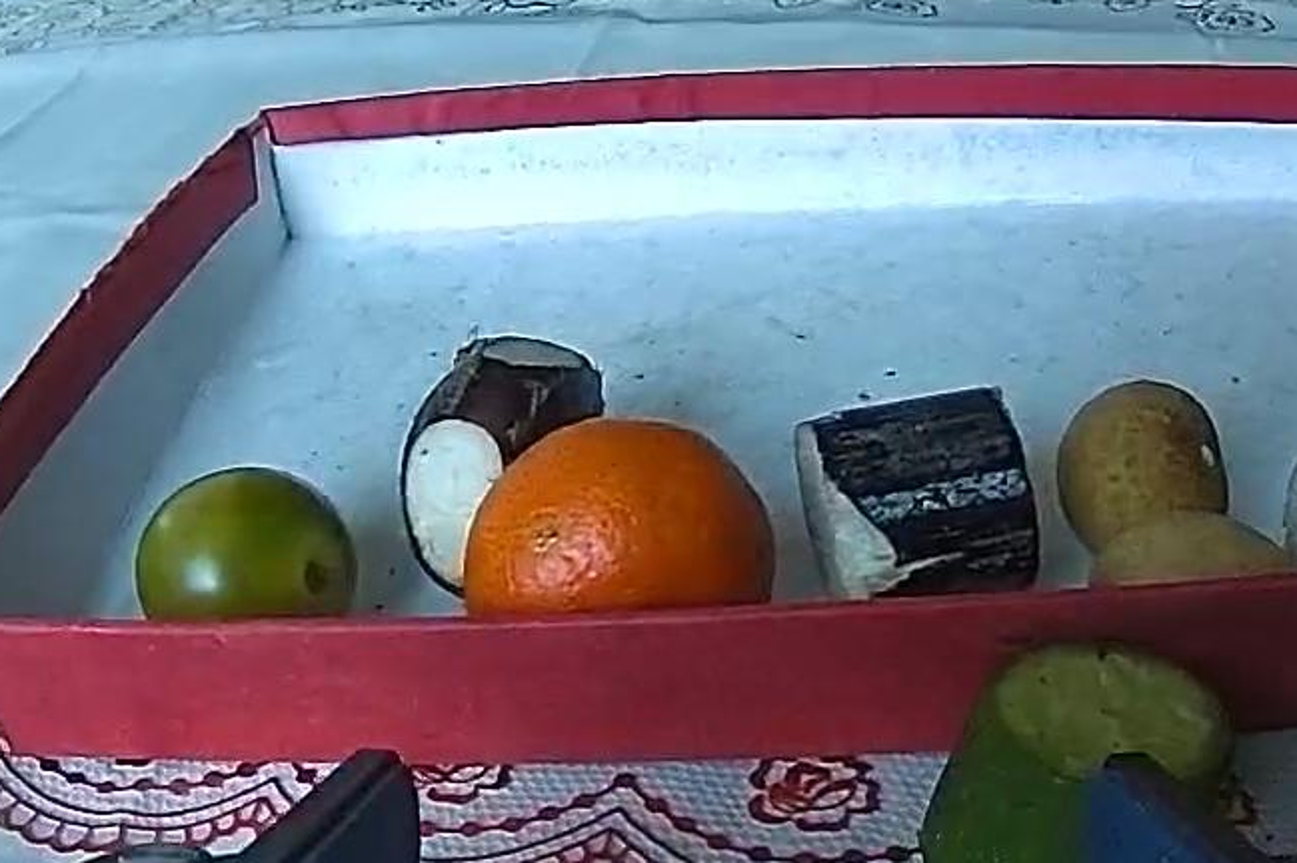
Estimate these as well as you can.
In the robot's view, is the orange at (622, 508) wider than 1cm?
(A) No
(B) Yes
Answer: B
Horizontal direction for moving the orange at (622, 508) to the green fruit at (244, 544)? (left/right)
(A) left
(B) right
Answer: A
